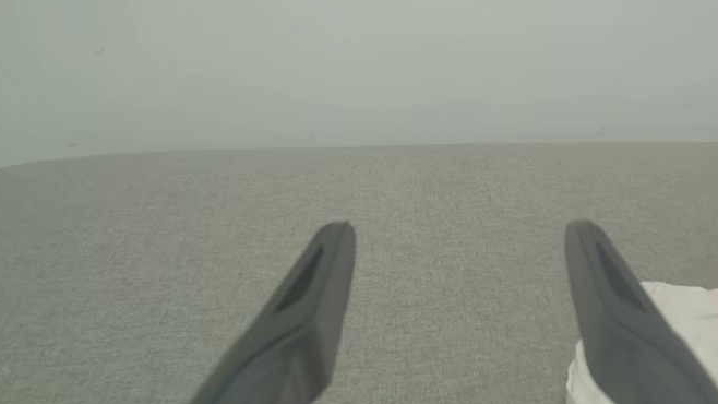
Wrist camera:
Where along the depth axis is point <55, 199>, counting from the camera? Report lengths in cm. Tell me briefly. It's 44.4 centimetres away.
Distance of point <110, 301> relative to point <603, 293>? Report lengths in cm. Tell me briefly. My estimate is 30.0 centimetres.
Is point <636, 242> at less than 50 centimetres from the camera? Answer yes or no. yes
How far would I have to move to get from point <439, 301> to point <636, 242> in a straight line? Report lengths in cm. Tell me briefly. 13.9 centimetres or so.
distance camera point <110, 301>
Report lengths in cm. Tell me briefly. Close to 32.2 centimetres.
